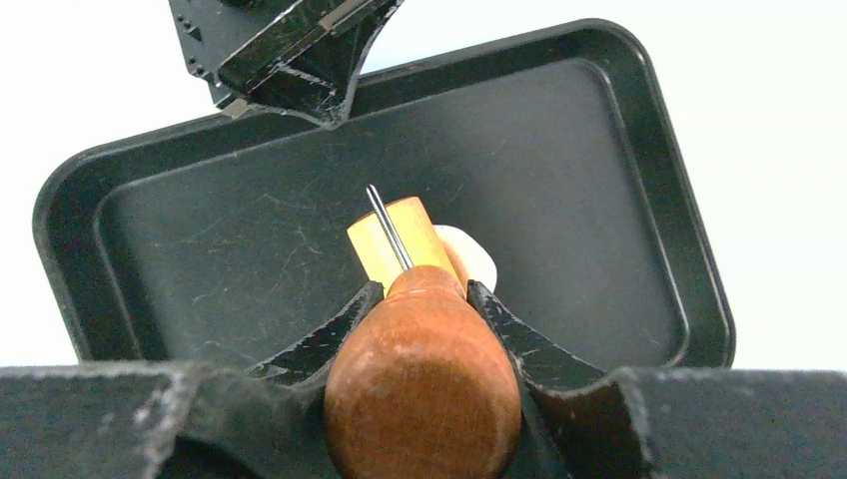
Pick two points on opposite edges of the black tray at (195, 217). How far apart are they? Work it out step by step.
Physical span ≈ 34.9 cm
Edge pixels: (36, 203), (691, 192)
Apparent span = √((691 - 36)² + (203 - 192)²) = 655 px
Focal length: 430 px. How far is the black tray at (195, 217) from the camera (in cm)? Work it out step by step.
Distance from the camera = focal length · physical span / apparent span = 430 · 34.9 / 655 = 22.9 cm
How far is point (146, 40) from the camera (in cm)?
23.1
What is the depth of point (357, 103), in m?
0.239
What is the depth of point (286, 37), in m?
0.138
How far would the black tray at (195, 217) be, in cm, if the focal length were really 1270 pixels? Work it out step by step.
Distance from the camera = focal length · physical span / apparent span = 1270 · 34.9 / 655 = 67.7 cm
